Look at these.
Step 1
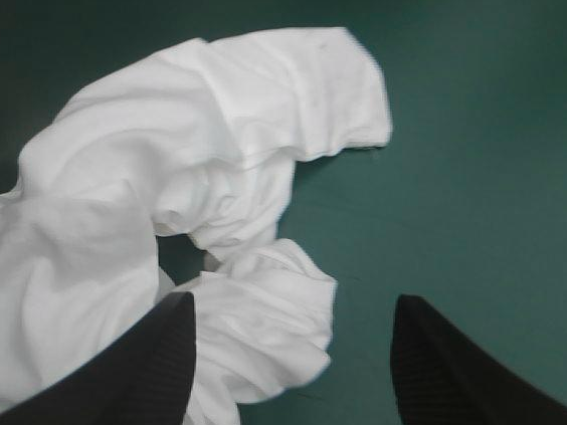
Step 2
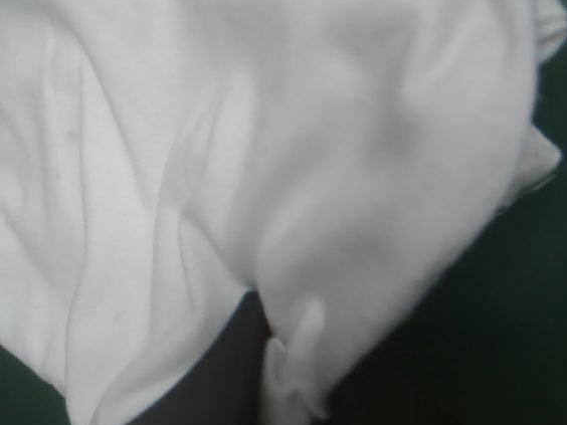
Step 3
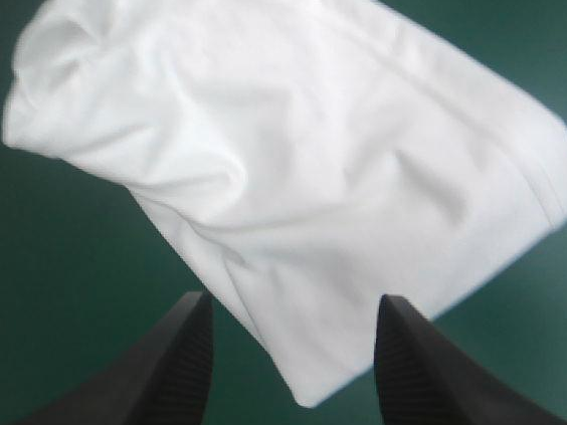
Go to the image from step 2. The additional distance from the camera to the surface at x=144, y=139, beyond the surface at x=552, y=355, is 7 cm.
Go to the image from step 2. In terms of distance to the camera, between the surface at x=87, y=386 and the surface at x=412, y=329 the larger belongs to the surface at x=87, y=386.
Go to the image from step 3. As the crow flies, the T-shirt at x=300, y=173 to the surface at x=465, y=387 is 18 cm.
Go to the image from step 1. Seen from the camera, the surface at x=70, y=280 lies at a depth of 21 cm.
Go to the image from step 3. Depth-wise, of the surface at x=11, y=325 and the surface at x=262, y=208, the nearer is the surface at x=262, y=208.
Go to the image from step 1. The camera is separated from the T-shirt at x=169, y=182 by 24 cm.
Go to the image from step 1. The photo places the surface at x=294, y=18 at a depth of 35 cm.
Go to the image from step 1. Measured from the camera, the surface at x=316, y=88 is 31 cm away.
